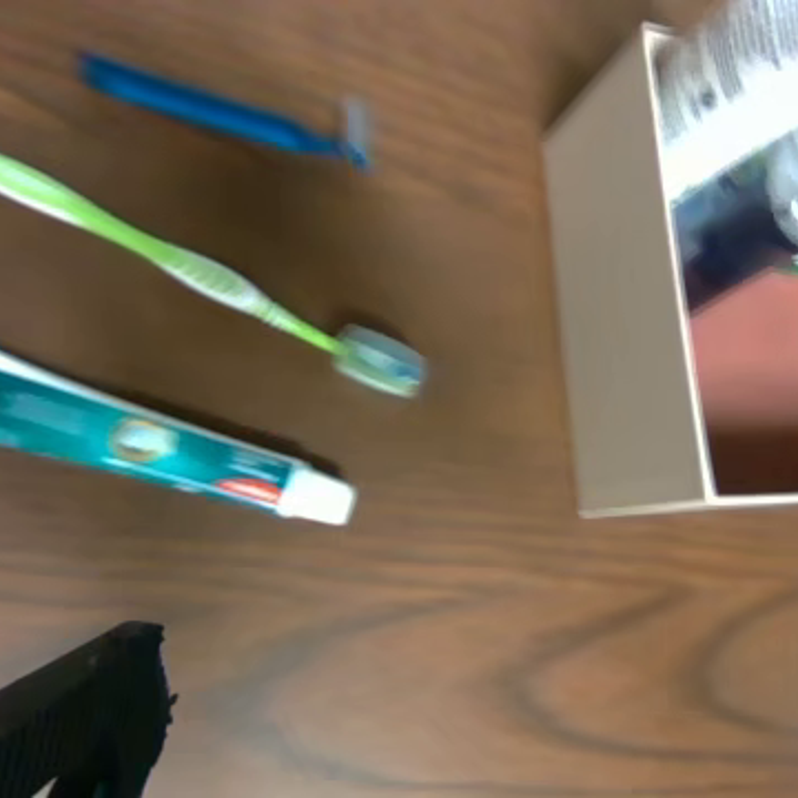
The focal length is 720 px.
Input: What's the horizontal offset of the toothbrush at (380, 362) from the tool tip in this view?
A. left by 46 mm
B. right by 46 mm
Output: A.
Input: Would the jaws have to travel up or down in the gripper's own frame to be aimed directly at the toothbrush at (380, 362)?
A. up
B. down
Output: B.
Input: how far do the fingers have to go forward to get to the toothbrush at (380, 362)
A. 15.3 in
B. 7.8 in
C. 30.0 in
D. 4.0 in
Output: B.
